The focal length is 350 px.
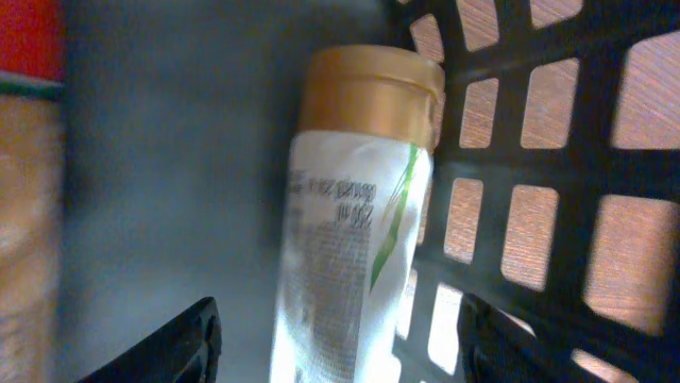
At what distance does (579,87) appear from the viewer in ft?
0.27

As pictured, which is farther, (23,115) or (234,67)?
(234,67)

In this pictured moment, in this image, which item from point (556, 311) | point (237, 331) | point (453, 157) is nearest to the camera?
point (556, 311)

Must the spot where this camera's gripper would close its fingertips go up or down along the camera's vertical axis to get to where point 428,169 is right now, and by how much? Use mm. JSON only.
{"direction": "up", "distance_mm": 41}

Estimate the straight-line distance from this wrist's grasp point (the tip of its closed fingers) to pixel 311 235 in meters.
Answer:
0.02

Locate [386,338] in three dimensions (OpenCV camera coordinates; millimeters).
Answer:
(13, 44, 102)

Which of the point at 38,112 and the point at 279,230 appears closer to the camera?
the point at 38,112

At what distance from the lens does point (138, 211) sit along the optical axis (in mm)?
119

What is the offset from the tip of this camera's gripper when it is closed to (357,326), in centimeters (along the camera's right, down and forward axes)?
(0.6, 0.5, 0.3)

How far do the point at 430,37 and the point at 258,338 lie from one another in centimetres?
13.2

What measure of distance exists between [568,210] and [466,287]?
40 mm

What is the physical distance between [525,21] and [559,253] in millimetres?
62

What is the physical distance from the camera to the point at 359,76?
103mm

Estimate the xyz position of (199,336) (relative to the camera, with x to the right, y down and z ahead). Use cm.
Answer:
(-3.4, 3.5, 8.2)

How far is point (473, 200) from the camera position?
10.8 centimetres

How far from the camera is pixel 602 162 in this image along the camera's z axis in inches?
3.02

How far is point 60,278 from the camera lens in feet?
0.36

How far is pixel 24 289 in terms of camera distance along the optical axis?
0.10 metres

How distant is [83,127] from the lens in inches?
4.31

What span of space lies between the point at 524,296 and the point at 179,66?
0.13 m

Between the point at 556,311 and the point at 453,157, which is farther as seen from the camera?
the point at 453,157

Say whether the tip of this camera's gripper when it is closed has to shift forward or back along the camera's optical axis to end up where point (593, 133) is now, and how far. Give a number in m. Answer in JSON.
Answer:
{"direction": "back", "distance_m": 0.017}

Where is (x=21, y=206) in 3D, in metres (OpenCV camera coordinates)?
(-0.089, 0.004, 0.095)

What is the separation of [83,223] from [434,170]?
4.75 inches

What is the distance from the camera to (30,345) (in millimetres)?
103

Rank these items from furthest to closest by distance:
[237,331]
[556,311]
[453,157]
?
1. [237,331]
2. [453,157]
3. [556,311]
